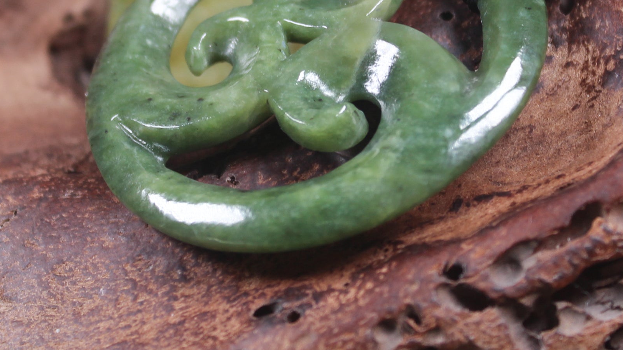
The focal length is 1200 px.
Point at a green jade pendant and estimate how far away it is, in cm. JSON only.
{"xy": [315, 73], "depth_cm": 11.1}
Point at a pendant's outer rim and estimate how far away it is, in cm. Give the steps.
Position in the image: (340, 187)
Opposite edges: (97, 158), (546, 23)
Size in pixels = sqrt((546 - 97)**2 + (158 - 23)**2) = 469 px
Real size ~ 4.2 cm
Depth = focal length * real size / size in pixels = 1200 * 4.2 / 469 = 10.7 cm
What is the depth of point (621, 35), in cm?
11.6
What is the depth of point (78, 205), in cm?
12.0
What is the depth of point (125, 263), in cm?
11.4
